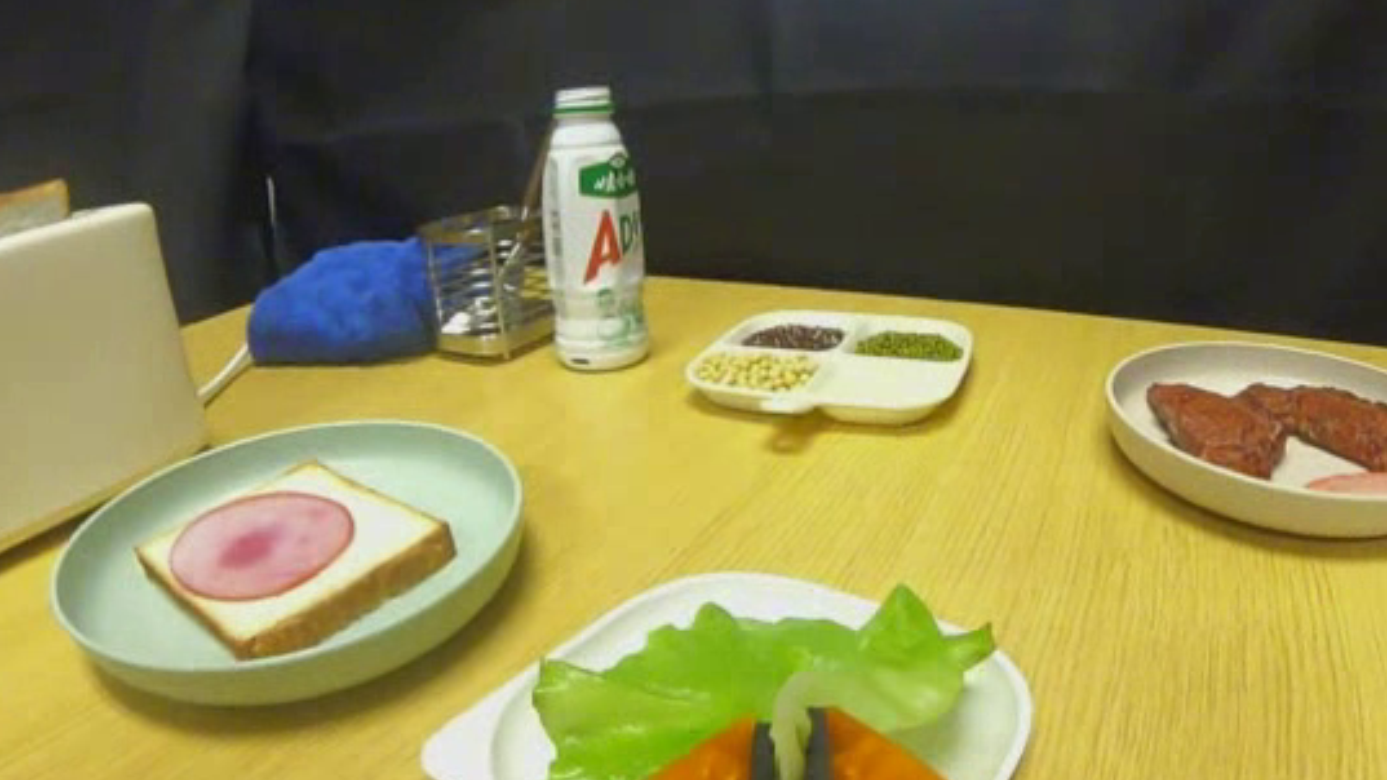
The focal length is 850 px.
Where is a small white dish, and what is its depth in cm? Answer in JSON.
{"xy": [882, 391], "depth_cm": 46.4}
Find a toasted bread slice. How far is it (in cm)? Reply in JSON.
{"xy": [399, 551], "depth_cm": 29.5}
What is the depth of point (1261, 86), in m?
0.548
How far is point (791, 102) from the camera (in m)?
0.753
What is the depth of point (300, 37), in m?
0.979
